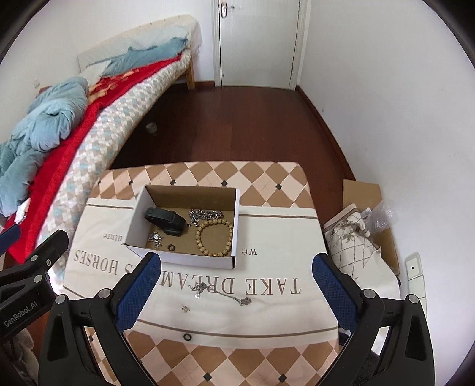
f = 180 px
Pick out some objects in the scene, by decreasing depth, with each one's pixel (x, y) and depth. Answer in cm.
1. brown cardboard box: [364, 195]; 65.7 cm
2. clear plastic bag: [381, 218]; 59.9 cm
3. silver chain necklace: [195, 215]; 35.6 cm
4. white cardboard box: [223, 199]; 33.6 cm
5. silver chain bracelet: [155, 237]; 32.7 cm
6. wooden bead bracelet: [225, 252]; 31.1 cm
7. black plastic device: [172, 223]; 30.6 cm
8. silver chain necklace: [199, 288]; 28.1 cm

